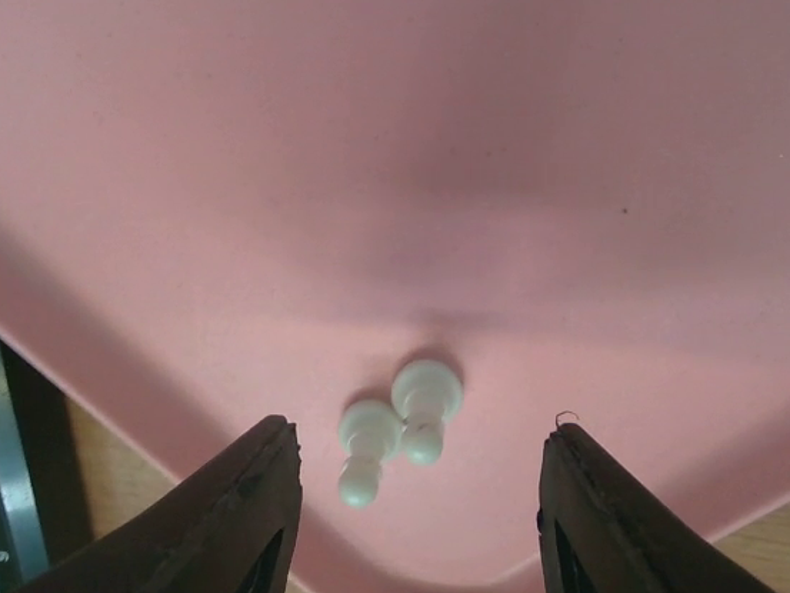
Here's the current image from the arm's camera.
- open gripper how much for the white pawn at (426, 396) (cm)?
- 1.3 centimeters.
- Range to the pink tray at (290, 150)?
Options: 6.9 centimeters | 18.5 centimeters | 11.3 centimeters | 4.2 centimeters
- 11.3 centimeters
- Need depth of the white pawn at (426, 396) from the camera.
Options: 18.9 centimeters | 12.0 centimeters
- 12.0 centimeters
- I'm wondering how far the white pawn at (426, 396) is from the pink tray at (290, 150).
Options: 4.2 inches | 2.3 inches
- 2.3 inches
